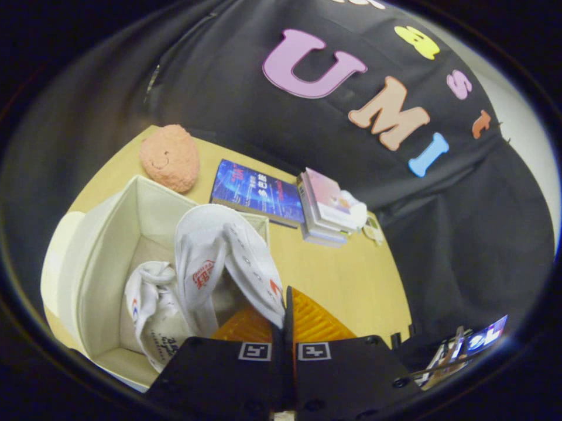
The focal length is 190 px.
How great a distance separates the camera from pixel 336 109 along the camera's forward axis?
607 mm

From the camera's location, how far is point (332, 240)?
55.6 cm

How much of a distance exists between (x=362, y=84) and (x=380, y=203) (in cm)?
74.7

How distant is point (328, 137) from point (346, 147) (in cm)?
10.2

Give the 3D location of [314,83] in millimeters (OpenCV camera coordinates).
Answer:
(112, -512, 521)

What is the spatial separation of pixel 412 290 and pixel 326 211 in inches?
35.90

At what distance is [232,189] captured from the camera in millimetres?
442

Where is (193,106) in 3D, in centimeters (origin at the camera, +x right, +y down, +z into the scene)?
(-31.8, -43.7, 54.5)

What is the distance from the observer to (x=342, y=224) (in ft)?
1.713

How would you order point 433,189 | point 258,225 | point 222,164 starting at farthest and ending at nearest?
1. point 433,189
2. point 222,164
3. point 258,225

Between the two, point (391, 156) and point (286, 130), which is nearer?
point (286, 130)

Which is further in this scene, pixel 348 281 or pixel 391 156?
pixel 391 156

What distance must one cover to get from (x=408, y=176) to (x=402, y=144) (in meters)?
0.232

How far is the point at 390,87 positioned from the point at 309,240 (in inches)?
29.15

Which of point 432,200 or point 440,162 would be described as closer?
point 440,162

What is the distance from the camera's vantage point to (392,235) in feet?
3.655

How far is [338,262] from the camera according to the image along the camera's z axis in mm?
533

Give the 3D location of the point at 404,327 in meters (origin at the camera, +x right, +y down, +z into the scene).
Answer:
(0.446, 0.482, 0.459)

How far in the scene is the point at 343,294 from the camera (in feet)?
1.462

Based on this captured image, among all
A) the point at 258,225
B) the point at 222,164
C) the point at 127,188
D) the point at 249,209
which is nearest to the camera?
the point at 127,188

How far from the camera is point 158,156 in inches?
13.00

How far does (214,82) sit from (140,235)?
1.964 feet

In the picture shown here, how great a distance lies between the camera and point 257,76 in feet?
1.616
